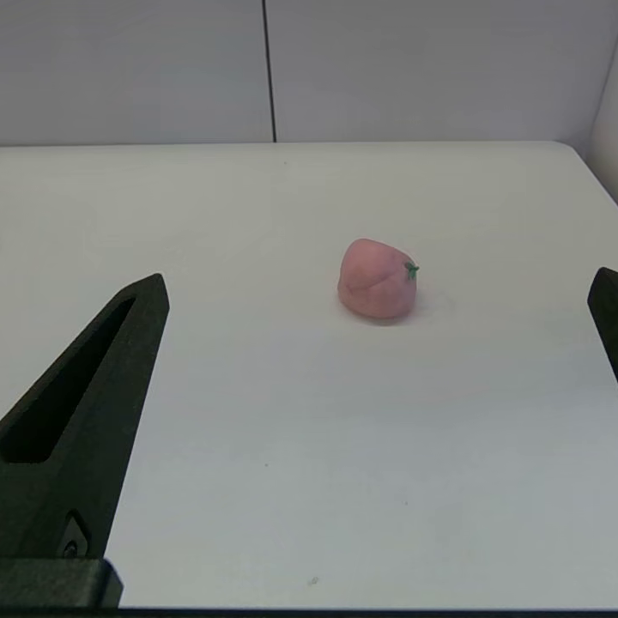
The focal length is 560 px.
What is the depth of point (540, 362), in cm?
35.9
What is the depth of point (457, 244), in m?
0.473
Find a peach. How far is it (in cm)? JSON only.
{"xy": [377, 279], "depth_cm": 37.5}
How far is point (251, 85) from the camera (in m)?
0.614
